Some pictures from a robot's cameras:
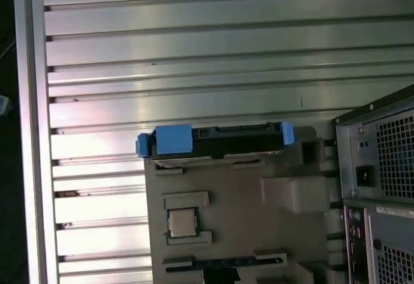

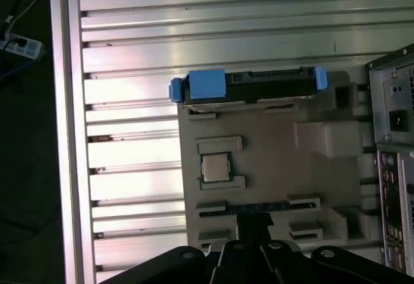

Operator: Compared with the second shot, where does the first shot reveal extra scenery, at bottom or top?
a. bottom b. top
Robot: b
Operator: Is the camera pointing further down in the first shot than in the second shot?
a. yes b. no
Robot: b
